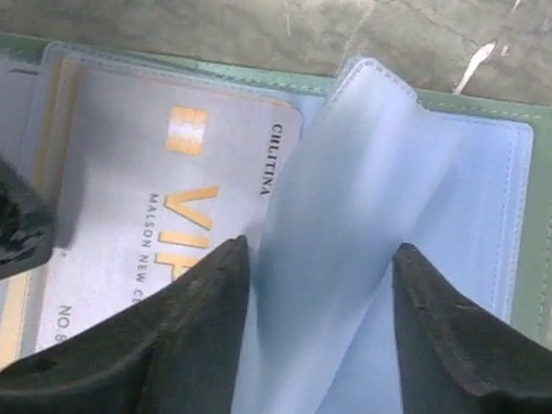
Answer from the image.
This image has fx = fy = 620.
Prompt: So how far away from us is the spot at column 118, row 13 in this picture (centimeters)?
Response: 15.8 cm

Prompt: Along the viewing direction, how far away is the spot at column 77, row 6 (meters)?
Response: 0.157 m

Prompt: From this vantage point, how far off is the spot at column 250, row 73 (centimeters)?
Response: 16.0 cm

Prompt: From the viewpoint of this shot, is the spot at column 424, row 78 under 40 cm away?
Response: yes

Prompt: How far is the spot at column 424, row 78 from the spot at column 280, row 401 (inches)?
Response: 3.6 in

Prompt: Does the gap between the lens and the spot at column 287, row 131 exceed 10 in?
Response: no

